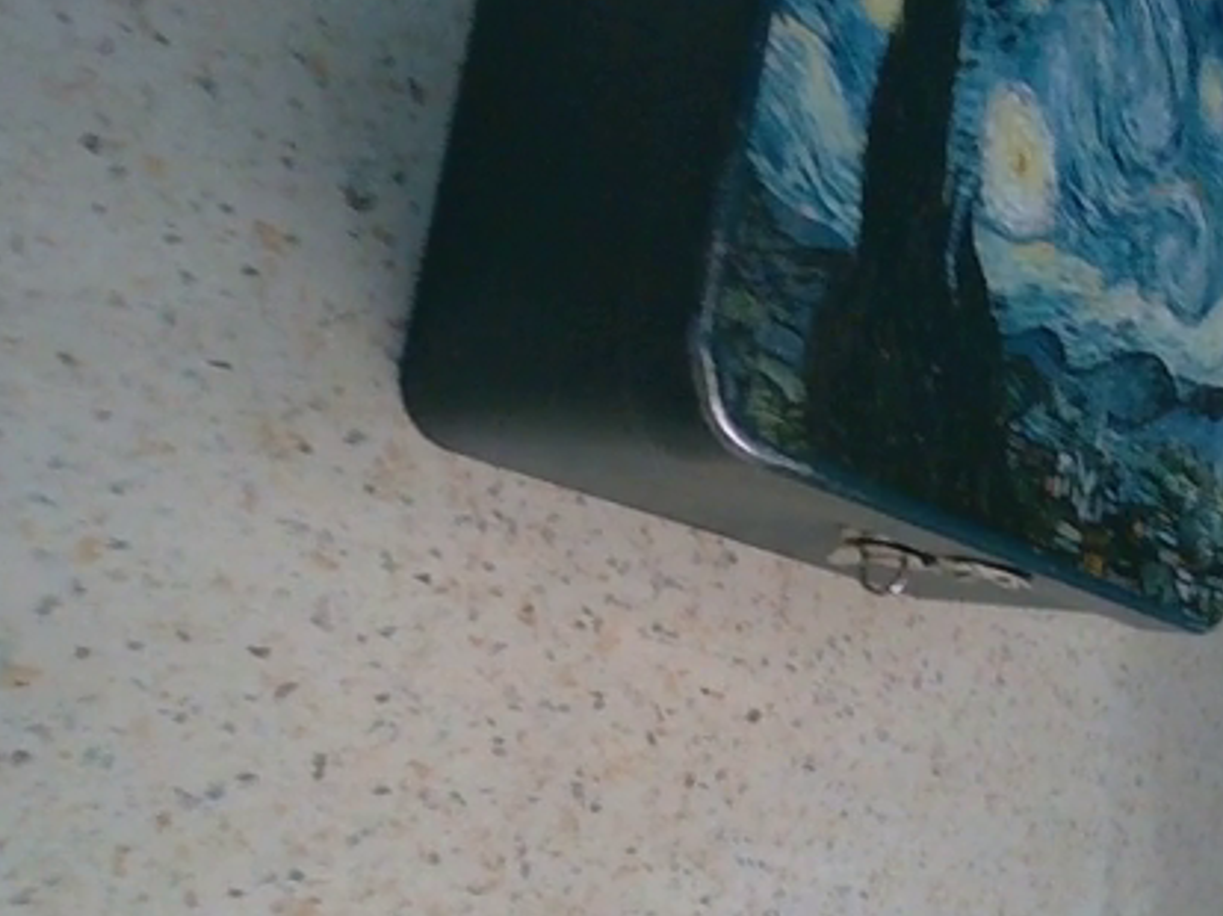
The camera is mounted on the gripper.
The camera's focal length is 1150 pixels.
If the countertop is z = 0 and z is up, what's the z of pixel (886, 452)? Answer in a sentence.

Its height is 7.5 cm.

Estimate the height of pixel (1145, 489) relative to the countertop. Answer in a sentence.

It's 7.5 cm up.

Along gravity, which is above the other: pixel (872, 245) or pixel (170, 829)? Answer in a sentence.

Pixel (872, 245) is higher.

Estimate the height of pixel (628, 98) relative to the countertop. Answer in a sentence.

It's 5.1 cm up.

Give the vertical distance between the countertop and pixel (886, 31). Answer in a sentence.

Its height is 7.5 cm.

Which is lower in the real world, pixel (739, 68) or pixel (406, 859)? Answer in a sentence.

It's pixel (406, 859).

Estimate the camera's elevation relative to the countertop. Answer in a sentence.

It's 17.4 cm up.

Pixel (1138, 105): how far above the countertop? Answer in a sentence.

Its height is 7.5 cm.

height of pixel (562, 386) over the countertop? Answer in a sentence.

It's 4.5 cm up.

